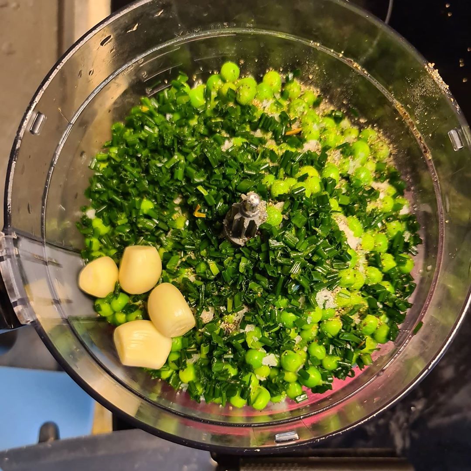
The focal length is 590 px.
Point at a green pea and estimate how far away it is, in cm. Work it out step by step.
Pixel: (246, 90)
Endpoints: (242, 104), (250, 76)
Size in the image = √((250 − 242)² + (104 − 76)²) = 29 px
Real size ≈ 1.1 cm
Depth = focal length × real size ÷ size in the image = 590 × 1.1 ÷ 29 = 22.4 cm
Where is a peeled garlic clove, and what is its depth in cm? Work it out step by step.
Pixel: (141, 345)
Endpoints: (113, 332), (168, 356)
Size in the image = √((168 − 113)² + (356 − 332)²) = 60 px
Real size ≈ 2.1 cm
Depth = focal length × real size ÷ size in the image = 590 × 2.1 ÷ 60 = 20.6 cm
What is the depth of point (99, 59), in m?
0.221
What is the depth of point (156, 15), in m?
0.222
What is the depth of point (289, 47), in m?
0.240
